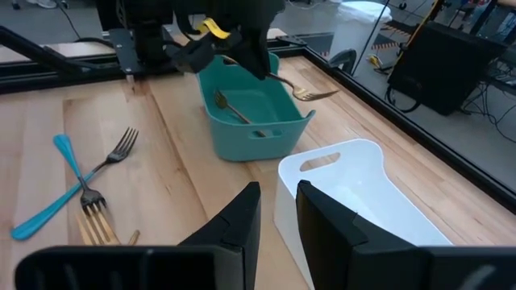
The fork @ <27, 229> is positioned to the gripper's left.
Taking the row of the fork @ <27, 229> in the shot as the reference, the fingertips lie above it.
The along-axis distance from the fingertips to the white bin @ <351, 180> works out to 212mm.
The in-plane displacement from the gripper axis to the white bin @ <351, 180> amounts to 116mm right and 108mm down.
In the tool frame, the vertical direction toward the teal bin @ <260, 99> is down.
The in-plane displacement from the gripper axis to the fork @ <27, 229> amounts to 242mm left and 117mm down.
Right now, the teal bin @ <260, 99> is 395mm from the gripper tips.
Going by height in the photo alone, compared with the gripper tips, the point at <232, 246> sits lower.
